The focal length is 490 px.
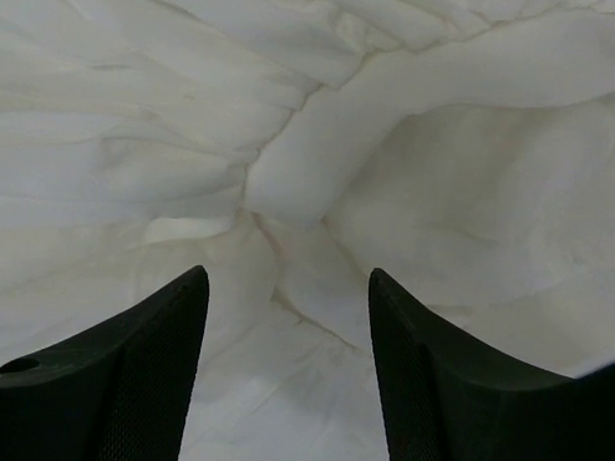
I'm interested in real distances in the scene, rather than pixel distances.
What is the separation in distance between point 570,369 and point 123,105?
240 millimetres

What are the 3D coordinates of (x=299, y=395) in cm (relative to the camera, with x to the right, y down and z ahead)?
(-0.4, 8.3, 24.9)

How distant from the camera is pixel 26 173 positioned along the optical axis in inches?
7.14

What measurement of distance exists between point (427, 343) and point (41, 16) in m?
0.185

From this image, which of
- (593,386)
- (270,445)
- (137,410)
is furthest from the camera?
(270,445)

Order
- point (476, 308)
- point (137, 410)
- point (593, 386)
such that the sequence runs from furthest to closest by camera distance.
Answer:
1. point (476, 308)
2. point (137, 410)
3. point (593, 386)

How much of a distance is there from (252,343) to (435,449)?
173 mm

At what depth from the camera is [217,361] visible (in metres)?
0.240

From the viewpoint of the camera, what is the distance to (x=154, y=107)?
0.181 meters

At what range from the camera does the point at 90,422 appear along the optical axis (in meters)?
0.070

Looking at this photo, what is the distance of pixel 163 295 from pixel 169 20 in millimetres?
106

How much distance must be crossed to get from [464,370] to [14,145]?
0.591ft

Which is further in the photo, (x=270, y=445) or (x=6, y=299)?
(x=270, y=445)

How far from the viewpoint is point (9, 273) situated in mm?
183

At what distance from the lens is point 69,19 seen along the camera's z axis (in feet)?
0.595

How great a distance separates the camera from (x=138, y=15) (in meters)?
0.172

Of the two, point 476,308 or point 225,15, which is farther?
point 476,308

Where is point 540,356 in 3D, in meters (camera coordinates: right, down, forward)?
(0.117, 0.063, 0.245)

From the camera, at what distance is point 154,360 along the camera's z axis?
0.098 m

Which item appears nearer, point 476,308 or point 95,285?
point 95,285

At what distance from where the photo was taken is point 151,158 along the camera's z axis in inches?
7.09

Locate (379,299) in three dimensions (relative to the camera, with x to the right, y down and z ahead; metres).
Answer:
(0.018, 0.017, 0.125)
